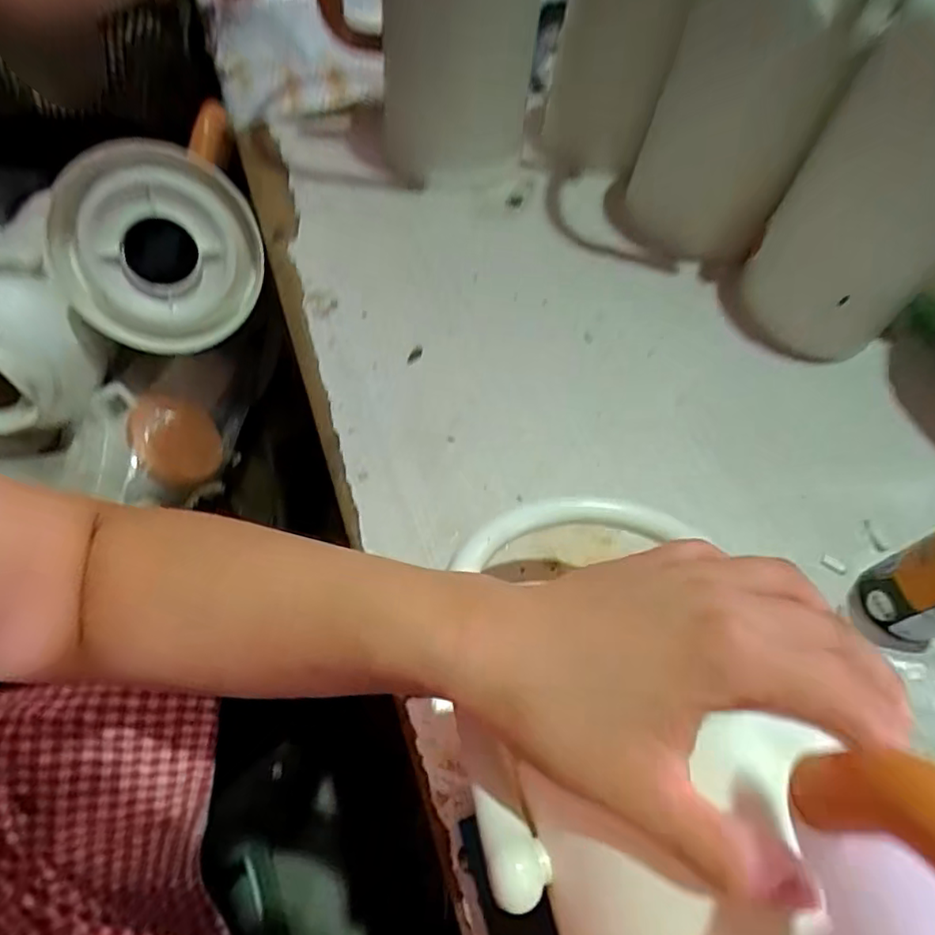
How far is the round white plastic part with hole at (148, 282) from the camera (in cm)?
56.8
